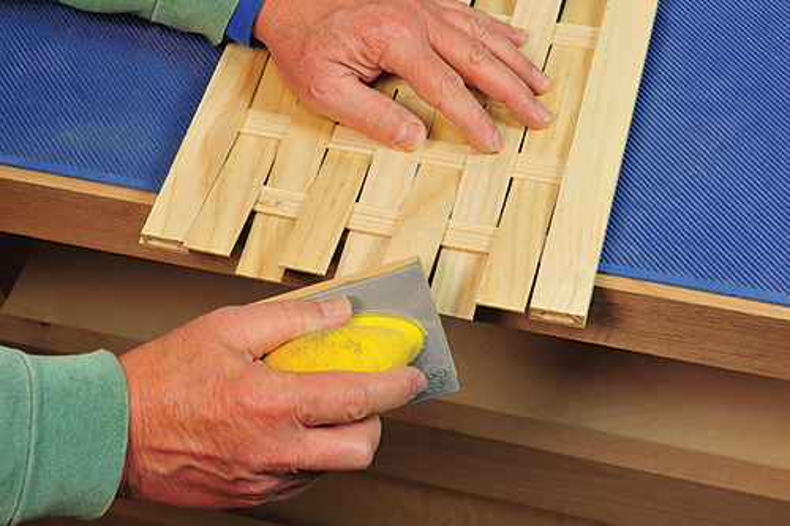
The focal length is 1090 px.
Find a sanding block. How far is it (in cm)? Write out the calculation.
Location: (398, 302)
Edge pixels: (351, 275), (458, 386)
Apparent size = √((458 − 351)² + (386 − 275)²) = 154 px
Physical size ≈ 8.5 cm
Distance = focal length × physical size / apparent size = 1090 × 8.5 / 154 = 60.2 cm
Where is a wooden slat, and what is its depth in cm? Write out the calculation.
Location: (476, 212)
Edge pixels: (446, 313), (507, 111)
Apparent size = √((507 − 446)² + (313 − 111)²) = 211 px
Physical size ≈ 12.5 cm
Distance = focal length × physical size / apparent size = 1090 × 12.5 / 211 = 64.6 cm
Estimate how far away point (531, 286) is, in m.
0.614
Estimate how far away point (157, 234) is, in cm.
66.2
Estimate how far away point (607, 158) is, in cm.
64.2
